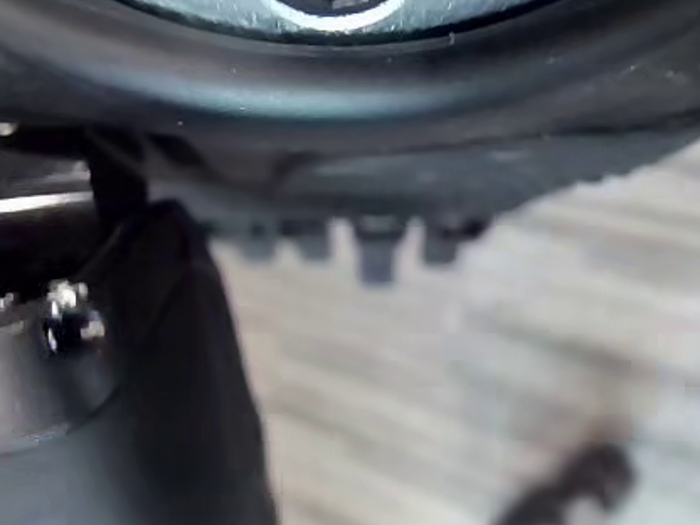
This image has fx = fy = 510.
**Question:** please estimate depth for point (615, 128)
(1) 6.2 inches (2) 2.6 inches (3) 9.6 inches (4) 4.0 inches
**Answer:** (2)

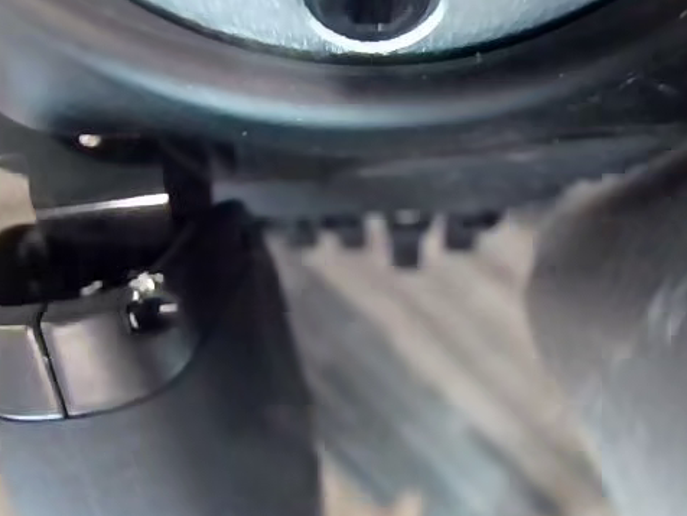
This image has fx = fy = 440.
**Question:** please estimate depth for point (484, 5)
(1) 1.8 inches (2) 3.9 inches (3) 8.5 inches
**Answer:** (1)

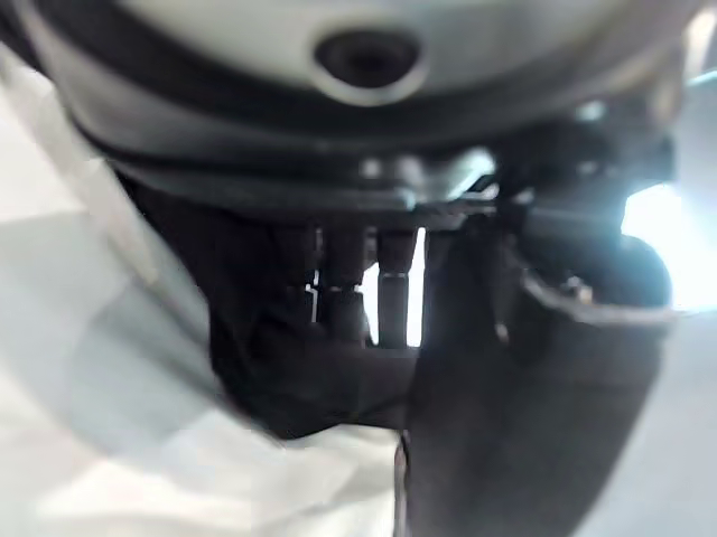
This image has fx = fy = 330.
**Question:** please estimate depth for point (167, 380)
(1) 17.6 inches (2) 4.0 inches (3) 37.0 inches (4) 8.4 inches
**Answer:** (2)

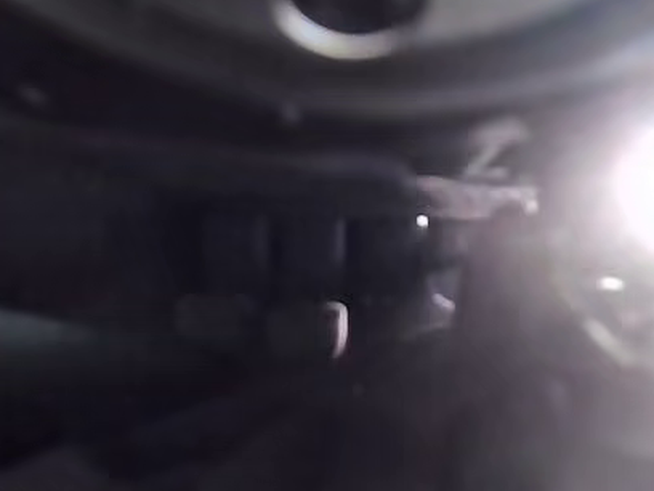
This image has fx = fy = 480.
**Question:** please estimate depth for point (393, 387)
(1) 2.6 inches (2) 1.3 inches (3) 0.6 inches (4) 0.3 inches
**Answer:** (1)

